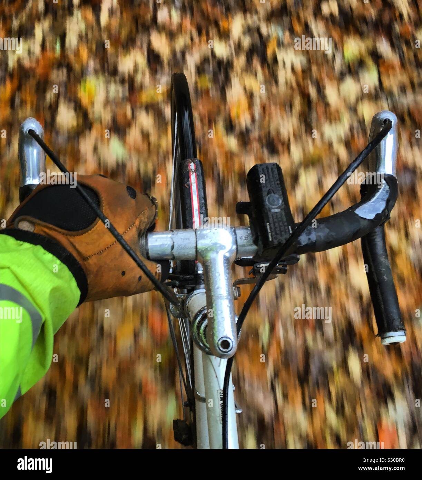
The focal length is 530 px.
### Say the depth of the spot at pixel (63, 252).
Roughly 57.5 centimetres.

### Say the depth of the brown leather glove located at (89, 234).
Roughly 59.7 centimetres.

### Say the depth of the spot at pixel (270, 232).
Roughly 52.4 centimetres.

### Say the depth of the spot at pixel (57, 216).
Roughly 58.9 centimetres.

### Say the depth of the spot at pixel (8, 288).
Roughly 51.6 centimetres.

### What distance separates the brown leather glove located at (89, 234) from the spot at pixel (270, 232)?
That's roughly 21.0 centimetres.

